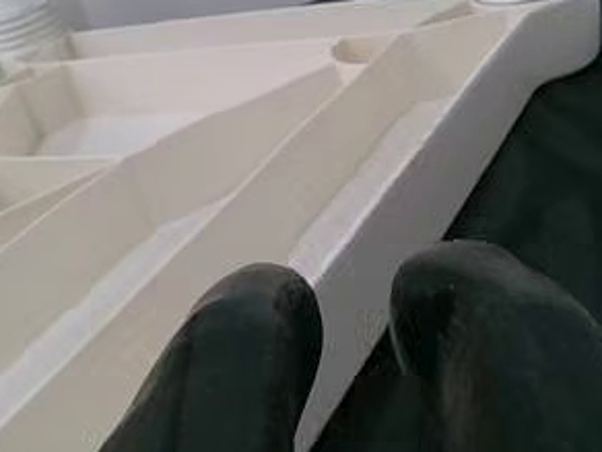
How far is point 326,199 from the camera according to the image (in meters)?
0.266

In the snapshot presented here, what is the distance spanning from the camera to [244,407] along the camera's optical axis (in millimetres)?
68

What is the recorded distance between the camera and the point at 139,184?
0.948ft

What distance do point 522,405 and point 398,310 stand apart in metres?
0.033

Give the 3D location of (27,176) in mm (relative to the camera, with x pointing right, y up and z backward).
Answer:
(-108, 20, -328)

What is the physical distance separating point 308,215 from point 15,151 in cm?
22.1

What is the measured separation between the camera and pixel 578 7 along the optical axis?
0.314m

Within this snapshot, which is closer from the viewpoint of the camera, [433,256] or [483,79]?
[433,256]

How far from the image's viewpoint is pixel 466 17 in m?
0.316

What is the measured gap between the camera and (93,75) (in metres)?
0.449

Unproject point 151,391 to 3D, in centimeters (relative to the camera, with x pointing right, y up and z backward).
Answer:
(-1.3, -1.5, -7.4)

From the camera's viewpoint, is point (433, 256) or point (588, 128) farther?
point (588, 128)

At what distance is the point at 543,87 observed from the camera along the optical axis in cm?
33.7

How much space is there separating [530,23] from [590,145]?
0.052 metres

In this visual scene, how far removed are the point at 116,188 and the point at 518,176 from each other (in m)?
0.136

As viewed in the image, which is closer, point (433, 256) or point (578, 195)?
point (433, 256)

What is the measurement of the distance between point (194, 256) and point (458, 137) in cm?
9.6

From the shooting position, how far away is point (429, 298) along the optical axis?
9.0 cm

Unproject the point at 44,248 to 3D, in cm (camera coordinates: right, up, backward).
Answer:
(-8.0, -0.7, -26.0)

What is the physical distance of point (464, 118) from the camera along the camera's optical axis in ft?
0.870

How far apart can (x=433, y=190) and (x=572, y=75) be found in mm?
134
